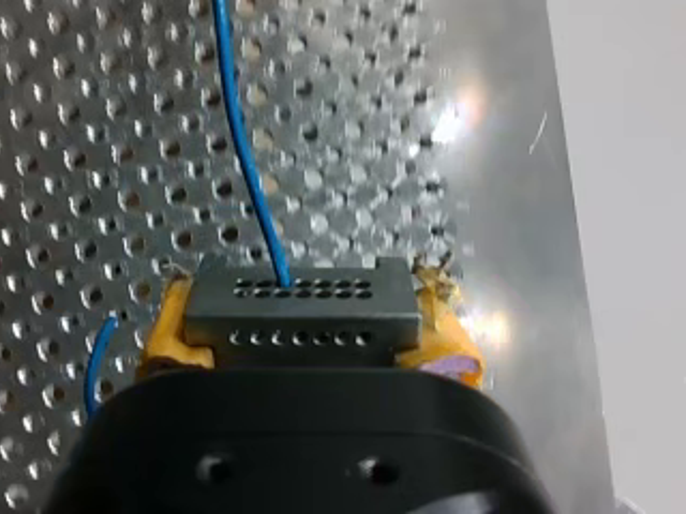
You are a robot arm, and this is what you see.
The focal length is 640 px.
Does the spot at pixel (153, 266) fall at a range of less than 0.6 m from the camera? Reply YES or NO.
YES
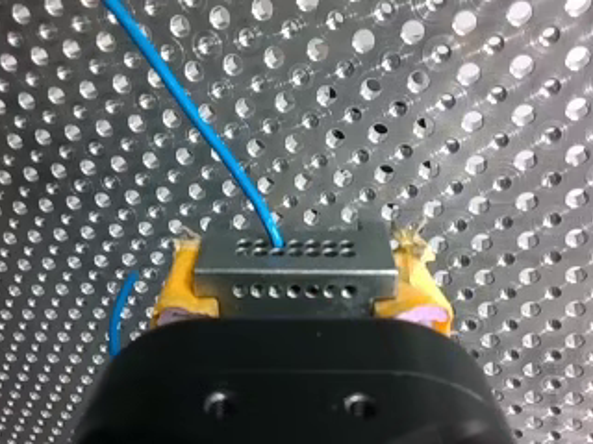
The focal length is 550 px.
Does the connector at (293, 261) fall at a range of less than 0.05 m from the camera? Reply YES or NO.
NO
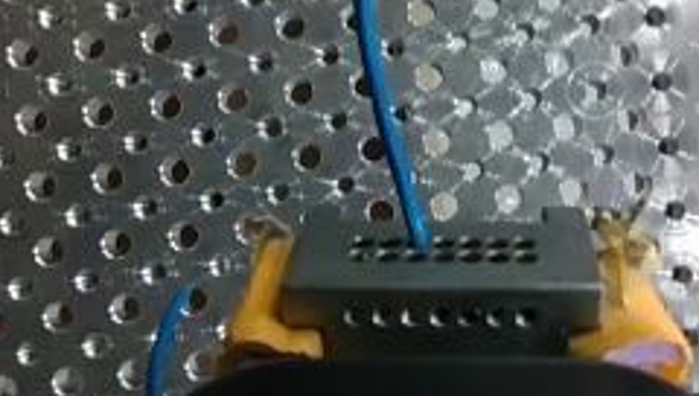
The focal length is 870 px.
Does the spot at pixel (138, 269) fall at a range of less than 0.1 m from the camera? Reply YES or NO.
NO
